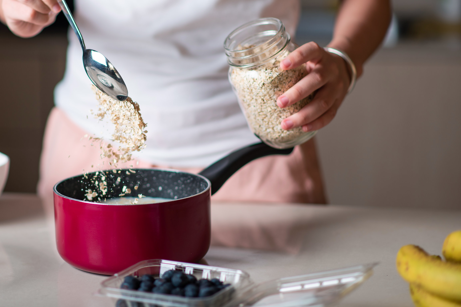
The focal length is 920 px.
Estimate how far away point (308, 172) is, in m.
1.258
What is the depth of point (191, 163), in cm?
123.2
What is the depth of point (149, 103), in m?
1.249
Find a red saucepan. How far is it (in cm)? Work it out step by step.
Location: (141, 222)
Opposite edges: (57, 238), (291, 150)
Span in the image = √((291 − 57)² + (238 − 150)²) = 250 px
Physical span ≈ 25.1 cm
Depth = focal length × physical span / span in the image = 920 × 25.1 / 250 = 92.4 cm
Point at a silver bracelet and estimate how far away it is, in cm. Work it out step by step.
Location: (350, 66)
Opposite edges: (336, 48), (354, 87)
Span in the image = √((354 − 336)² + (87 − 48)²) = 43 px
Physical span ≈ 5.2 cm
Depth = focal length × physical span / span in the image = 920 × 5.2 / 43 = 111.3 cm
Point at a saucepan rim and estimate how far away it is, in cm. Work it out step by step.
Location: (134, 169)
Opposite edges: (53, 191), (209, 182)
Span in the image = √((209 − 53)² + (191 − 182)²) = 156 px
Physical span ≈ 16.4 cm
Depth = focal length × physical span / span in the image = 920 × 16.4 / 156 = 96.7 cm
